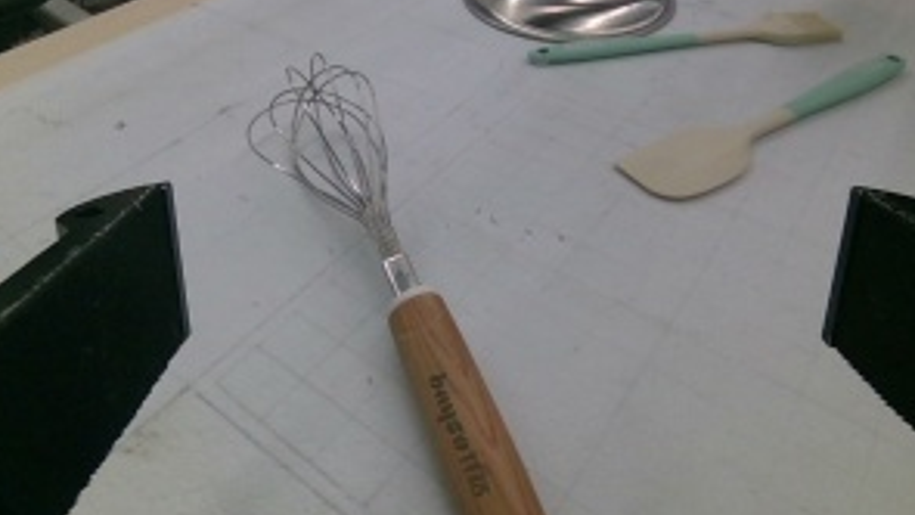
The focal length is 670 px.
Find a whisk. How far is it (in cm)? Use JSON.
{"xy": [314, 138], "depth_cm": 35.2}
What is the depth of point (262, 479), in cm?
21.0
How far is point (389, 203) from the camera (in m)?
0.311
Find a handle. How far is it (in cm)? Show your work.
Pixel: (488, 482)
Opposite edges: (433, 439), (499, 411)
Apparent size = √((499 − 433)² + (439 − 411)²) = 72 px
True size ≈ 2.2 cm
Distance from the camera = focal length × true size / apparent size = 670 × 2.2 / 72 = 20.5 cm
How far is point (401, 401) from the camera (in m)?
0.231
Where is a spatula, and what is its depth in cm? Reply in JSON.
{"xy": [696, 159], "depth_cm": 33.3}
